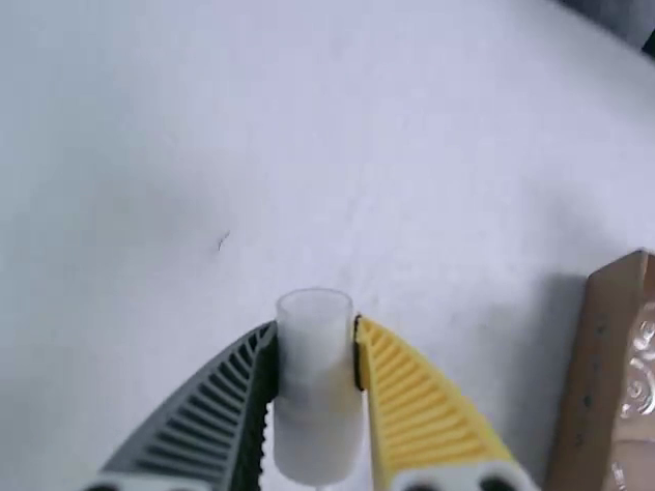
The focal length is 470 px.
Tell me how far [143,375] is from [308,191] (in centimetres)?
16.3

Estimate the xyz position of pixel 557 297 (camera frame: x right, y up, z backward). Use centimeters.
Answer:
(16.2, -3.7, -33.1)

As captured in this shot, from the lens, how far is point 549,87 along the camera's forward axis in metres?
0.395

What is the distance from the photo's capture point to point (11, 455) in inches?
9.71

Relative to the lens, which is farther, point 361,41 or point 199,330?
point 361,41

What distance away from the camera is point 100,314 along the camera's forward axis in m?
0.280

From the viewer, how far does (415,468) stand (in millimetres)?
81

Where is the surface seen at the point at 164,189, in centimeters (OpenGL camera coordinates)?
(-11.0, 3.8, -31.8)

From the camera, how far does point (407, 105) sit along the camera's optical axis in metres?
0.379

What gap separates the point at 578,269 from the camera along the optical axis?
0.341 metres

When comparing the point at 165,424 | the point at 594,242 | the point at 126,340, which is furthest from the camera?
the point at 594,242

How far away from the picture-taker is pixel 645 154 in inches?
14.88

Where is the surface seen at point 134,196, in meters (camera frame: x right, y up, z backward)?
(-0.128, 0.033, -0.312)

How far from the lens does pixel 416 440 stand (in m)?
0.086

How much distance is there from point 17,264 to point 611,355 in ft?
1.164

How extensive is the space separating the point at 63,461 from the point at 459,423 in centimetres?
24.5

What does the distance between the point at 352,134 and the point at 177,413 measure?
30.2 cm

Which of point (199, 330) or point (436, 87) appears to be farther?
point (436, 87)

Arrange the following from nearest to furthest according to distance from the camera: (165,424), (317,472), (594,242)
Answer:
(165,424) → (317,472) → (594,242)

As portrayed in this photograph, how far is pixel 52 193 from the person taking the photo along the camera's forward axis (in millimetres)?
302

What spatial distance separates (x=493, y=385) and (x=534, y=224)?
127 mm

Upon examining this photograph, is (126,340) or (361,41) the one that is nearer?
(126,340)

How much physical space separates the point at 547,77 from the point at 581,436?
0.289 meters
